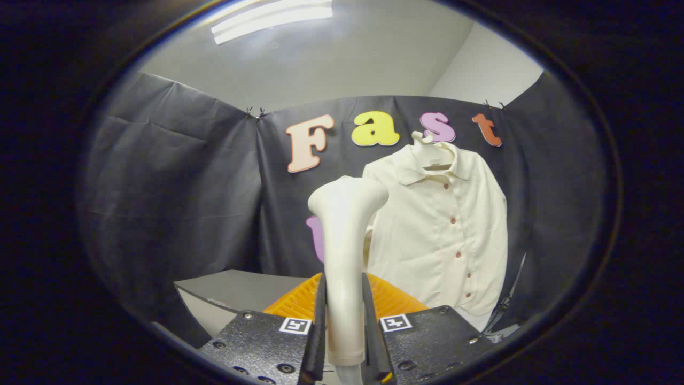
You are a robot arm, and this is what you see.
Input: So how far away from us is the garment steamer at (344, 240) in this picture (millimetres)?
Output: ~148 millimeters.
Input: i need the depth for the pale buttoned shirt at (449, 225)
Answer in millimetres.
Output: ~362 millimeters.
Input: In this picture, how far from the camera is the spot at (288, 124) (millimetres)?
Output: ~871 millimeters.
